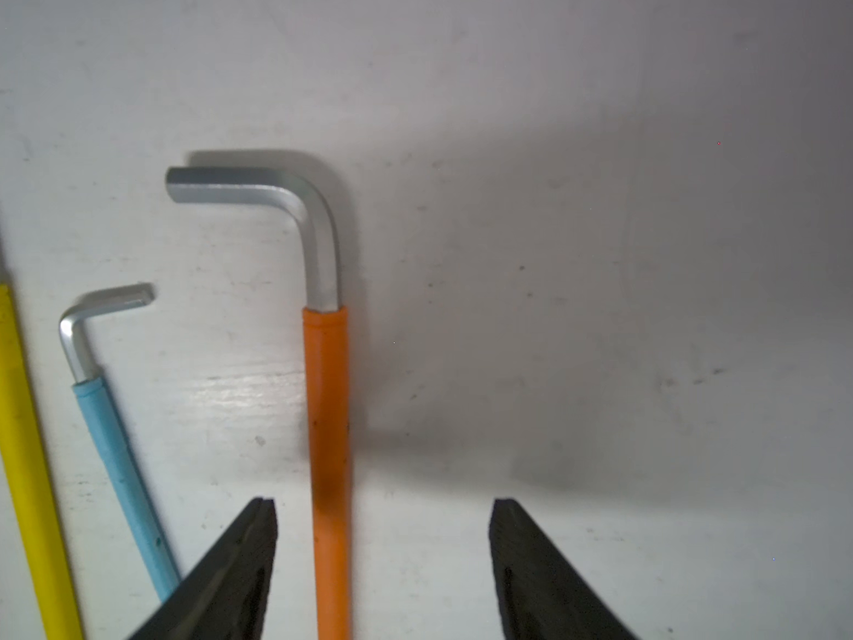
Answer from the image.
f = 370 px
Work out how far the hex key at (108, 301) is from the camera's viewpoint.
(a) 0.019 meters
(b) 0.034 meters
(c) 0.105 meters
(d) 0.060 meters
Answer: c
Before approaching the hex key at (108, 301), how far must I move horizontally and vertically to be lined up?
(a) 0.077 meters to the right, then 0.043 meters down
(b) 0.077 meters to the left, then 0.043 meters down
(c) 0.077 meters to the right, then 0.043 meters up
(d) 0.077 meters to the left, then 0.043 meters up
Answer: d
